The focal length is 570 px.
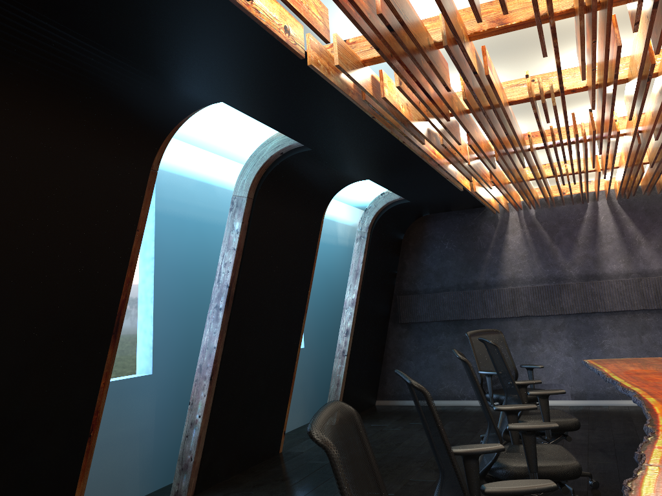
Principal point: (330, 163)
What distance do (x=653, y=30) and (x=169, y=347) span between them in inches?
201

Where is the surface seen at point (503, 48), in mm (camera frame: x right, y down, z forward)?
(1435, -958, 4722)

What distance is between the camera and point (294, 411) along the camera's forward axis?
793 cm

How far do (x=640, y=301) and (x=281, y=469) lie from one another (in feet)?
18.5

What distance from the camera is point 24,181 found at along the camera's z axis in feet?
10.9

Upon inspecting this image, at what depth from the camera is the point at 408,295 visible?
959 cm

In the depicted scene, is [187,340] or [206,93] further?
[187,340]

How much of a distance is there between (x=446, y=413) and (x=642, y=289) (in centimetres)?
337

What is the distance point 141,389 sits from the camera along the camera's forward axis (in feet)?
17.7

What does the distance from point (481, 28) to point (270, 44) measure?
1265mm

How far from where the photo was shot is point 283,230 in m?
6.09

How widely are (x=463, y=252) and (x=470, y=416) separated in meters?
2.53

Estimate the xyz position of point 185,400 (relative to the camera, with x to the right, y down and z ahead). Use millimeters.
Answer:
(-1525, 2483, 5932)

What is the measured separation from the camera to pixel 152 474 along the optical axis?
5357mm

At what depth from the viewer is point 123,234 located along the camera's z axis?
4044 mm

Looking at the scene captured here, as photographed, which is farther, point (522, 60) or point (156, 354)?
point (156, 354)

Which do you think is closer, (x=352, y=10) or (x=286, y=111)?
(x=352, y=10)

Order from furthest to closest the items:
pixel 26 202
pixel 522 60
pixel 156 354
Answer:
pixel 156 354 > pixel 522 60 > pixel 26 202

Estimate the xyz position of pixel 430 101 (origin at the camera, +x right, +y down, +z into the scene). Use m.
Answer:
(0.73, -0.45, 4.15)

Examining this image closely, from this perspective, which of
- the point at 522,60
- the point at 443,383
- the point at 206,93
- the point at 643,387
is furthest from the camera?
the point at 443,383

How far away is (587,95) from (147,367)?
17.3ft

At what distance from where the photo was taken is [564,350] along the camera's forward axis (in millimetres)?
8468

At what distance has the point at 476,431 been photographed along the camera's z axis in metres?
6.99
